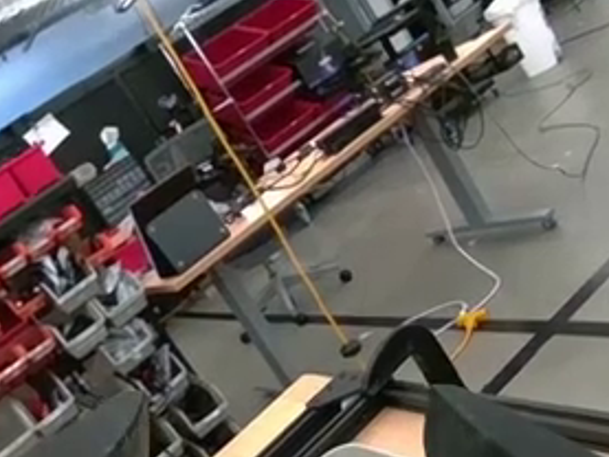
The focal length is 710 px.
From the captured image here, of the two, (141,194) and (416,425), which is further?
(141,194)

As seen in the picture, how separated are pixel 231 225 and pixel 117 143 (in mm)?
2556

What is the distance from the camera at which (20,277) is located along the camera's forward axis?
2.144 m

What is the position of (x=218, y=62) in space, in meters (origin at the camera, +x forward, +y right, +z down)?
(4.315, -0.525, -0.979)

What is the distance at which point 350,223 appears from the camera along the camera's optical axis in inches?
192.66

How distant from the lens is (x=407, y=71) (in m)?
3.311

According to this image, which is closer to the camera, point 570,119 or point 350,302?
point 350,302

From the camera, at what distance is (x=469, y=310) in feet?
9.479

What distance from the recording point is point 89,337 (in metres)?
2.175

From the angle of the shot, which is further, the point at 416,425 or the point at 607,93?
the point at 607,93

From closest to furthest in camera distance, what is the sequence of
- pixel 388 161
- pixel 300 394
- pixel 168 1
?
pixel 300 394, pixel 168 1, pixel 388 161

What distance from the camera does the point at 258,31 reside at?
14.123 feet

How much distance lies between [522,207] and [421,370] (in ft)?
9.683

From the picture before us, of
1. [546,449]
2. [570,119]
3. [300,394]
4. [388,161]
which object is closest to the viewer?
[546,449]

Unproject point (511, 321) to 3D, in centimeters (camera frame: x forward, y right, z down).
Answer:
(263.6, 72.9, 34.1)

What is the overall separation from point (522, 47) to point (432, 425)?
4.960 metres

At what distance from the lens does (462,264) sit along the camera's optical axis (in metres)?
3.320

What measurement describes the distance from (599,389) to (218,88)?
283.0cm

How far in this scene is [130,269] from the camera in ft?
8.320

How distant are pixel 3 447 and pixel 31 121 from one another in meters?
3.156

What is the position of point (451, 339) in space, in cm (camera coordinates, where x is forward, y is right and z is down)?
(277.1, 55.0, 42.8)

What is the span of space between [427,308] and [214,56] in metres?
2.128

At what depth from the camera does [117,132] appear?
16.069ft
